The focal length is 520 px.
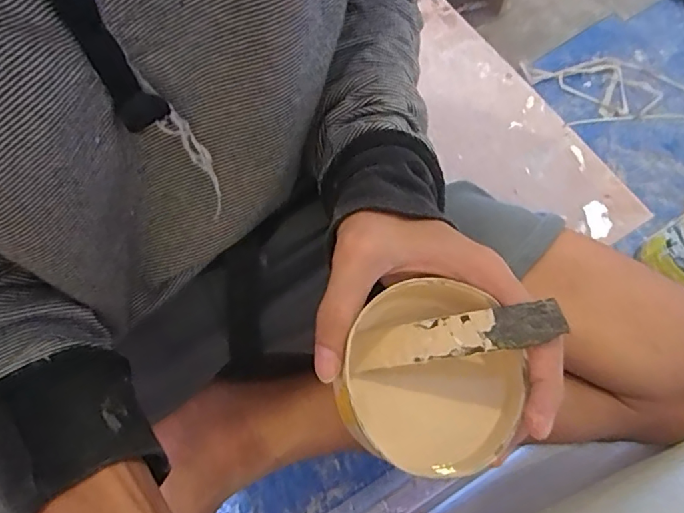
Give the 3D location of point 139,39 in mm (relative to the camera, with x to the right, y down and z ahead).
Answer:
(-96, -103, 248)

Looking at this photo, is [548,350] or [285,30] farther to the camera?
[285,30]

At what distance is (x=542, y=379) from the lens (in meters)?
0.222

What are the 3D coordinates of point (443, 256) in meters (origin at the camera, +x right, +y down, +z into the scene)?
(0.049, 0.000, 0.251)

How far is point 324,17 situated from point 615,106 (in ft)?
4.125

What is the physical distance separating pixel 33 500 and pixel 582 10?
1628 mm

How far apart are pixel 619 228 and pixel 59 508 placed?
1.812ft

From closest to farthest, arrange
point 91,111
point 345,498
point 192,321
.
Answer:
point 91,111 → point 192,321 → point 345,498

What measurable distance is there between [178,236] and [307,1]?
0.165 metres

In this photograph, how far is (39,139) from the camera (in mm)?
228

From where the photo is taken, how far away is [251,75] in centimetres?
27.9

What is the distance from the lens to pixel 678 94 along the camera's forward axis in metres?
1.298

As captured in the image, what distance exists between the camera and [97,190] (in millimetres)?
266

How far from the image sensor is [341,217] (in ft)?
0.864

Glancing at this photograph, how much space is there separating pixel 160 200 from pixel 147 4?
0.401 feet

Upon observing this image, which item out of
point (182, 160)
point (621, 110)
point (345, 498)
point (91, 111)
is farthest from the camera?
point (621, 110)

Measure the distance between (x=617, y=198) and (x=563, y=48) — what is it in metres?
1.037

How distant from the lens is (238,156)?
12.38 inches

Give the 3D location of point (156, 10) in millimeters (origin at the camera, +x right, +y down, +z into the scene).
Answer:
(-86, -114, 242)

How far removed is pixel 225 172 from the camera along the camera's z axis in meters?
0.319

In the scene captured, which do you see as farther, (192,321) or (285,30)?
(192,321)

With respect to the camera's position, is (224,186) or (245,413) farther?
(245,413)

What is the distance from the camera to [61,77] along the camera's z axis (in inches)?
8.97
